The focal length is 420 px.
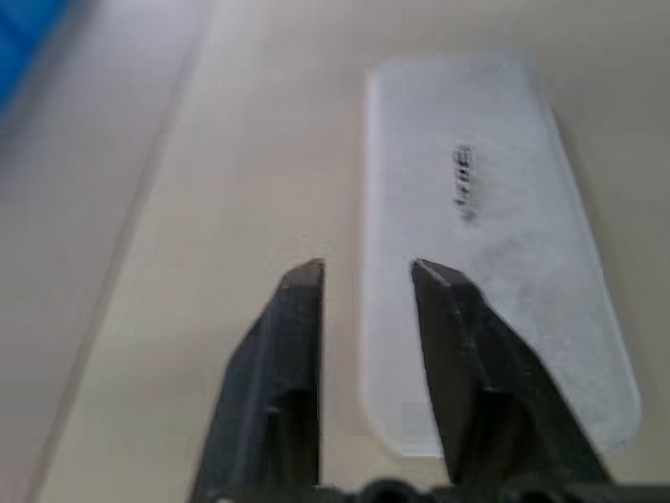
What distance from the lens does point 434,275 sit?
85 millimetres

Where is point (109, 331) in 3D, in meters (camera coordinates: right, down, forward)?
(-0.117, 0.040, 0.214)

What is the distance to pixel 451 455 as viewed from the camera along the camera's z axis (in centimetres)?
7.1

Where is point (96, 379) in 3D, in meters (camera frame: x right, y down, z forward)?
(-0.116, 0.062, 0.202)

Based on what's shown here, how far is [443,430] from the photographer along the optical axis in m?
0.074

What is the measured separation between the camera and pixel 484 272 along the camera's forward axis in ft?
0.570

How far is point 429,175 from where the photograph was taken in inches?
8.09

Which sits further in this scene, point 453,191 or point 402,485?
point 453,191

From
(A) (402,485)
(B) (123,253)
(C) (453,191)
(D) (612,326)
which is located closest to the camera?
(A) (402,485)

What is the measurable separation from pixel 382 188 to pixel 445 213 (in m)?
0.034

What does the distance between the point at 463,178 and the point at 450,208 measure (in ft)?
0.061

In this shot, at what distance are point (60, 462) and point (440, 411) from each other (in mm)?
192

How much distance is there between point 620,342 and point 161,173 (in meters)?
0.262

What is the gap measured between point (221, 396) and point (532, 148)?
199mm

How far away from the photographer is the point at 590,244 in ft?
0.571

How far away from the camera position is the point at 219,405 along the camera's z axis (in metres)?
0.062

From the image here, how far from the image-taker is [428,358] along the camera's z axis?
8.4 centimetres

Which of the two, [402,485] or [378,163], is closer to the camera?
[402,485]

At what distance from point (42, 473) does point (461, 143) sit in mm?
253

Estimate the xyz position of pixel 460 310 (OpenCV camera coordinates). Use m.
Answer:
(0.022, 0.010, 0.072)

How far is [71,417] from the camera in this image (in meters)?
0.195

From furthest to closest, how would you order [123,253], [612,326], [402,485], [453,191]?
[123,253] > [453,191] > [612,326] > [402,485]
